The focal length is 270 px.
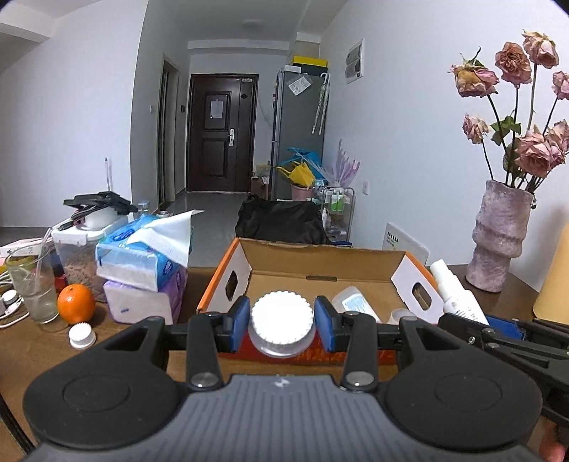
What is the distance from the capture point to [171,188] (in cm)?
364.1

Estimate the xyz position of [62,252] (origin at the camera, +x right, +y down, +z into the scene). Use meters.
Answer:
(-0.355, 0.026, 0.319)

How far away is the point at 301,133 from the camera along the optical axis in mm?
2803

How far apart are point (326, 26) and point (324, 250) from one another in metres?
3.449

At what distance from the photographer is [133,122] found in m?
2.132

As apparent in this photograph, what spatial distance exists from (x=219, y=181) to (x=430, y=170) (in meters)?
3.989

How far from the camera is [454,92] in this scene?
0.839 metres

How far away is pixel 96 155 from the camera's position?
2093mm

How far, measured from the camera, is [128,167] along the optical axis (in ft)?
7.288

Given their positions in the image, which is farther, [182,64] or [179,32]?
[182,64]

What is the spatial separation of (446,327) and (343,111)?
2.444 meters

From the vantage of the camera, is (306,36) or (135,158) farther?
(306,36)

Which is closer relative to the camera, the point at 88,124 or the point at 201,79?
the point at 88,124

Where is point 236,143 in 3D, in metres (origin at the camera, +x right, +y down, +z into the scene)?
(-0.811, -1.632, 4.387)

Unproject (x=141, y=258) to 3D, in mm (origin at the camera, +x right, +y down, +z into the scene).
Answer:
(-176, 27, 297)

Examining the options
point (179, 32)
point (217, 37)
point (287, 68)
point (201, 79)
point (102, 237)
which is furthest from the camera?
point (201, 79)

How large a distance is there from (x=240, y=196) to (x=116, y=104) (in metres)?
2.643

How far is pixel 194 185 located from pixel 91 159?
2459 millimetres

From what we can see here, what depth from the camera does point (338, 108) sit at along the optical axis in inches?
92.11

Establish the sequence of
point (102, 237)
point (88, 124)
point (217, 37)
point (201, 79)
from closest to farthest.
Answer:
point (102, 237) < point (88, 124) < point (217, 37) < point (201, 79)

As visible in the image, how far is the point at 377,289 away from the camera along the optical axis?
47.7 centimetres

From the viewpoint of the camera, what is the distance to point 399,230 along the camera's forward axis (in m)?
1.358

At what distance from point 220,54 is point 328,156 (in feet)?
9.666
